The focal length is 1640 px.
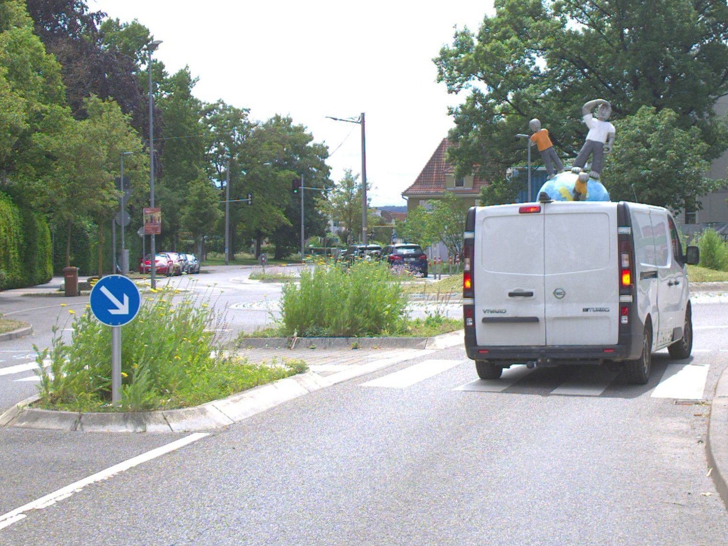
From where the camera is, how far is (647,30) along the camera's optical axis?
249 feet

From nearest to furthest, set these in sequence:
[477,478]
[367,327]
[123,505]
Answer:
[123,505] < [477,478] < [367,327]

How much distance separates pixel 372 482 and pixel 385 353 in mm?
11477

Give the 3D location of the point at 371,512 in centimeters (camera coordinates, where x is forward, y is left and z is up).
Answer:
(923, -4, -134)

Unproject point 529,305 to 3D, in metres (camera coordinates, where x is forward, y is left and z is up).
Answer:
(16.79, -1.69, -0.33)

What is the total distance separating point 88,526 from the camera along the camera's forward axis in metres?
8.72

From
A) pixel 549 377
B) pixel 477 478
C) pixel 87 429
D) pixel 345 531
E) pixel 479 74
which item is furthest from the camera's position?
pixel 479 74

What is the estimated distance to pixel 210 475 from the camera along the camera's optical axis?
10634 millimetres

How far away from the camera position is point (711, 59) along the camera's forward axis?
73042mm

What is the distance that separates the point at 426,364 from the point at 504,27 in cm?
6084

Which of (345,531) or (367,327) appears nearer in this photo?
(345,531)

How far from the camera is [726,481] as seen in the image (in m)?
10.9

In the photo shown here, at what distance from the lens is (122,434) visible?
41.5ft

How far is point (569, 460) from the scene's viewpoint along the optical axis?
11809 mm

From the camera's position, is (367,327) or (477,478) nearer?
(477,478)

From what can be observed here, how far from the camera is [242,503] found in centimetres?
957

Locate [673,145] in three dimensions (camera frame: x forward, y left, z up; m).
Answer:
(63.97, -12.02, 4.95)

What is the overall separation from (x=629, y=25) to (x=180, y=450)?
64.0 metres

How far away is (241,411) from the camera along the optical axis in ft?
44.5

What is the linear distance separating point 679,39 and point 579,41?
5.32 m

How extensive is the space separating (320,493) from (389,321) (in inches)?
551

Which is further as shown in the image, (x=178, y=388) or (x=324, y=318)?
(x=324, y=318)

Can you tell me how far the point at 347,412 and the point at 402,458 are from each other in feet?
9.59
